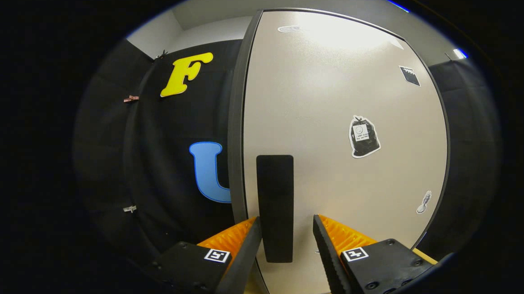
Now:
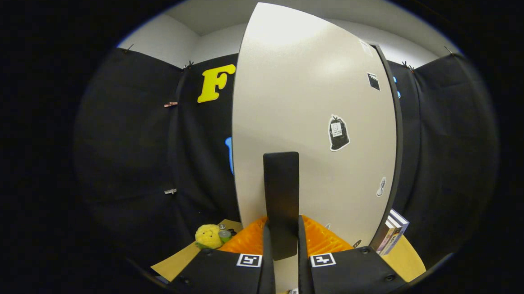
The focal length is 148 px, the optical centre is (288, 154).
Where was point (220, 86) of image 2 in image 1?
[191, 77]
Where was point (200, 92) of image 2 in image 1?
[166, 84]
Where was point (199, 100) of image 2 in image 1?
[162, 93]
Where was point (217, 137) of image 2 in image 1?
[180, 142]
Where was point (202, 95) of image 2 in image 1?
[167, 88]
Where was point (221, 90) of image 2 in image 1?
[191, 81]
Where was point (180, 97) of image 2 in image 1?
[143, 90]
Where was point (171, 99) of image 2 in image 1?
[133, 92]
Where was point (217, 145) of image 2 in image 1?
[179, 152]
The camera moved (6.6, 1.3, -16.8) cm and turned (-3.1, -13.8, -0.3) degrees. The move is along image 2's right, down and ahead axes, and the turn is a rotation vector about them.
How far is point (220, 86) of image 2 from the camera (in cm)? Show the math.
In image 1: (191, 77)
Lens distortion: too large to triangulate
Depth by eye ≈ 74.9 cm
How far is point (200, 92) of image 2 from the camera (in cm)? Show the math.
In image 1: (166, 84)
Lens distortion: too large to triangulate
Depth by eye ≈ 75.9 cm
